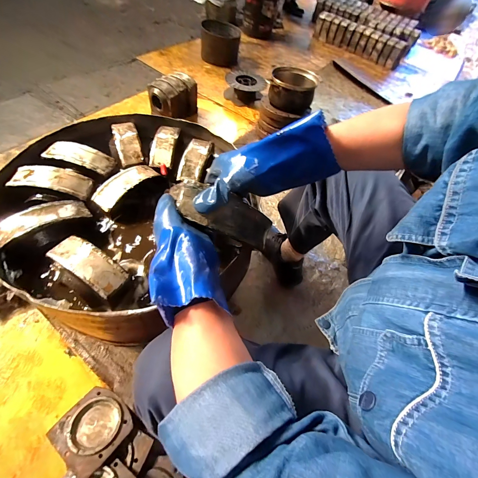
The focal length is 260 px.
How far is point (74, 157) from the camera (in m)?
0.623
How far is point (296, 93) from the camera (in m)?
1.110
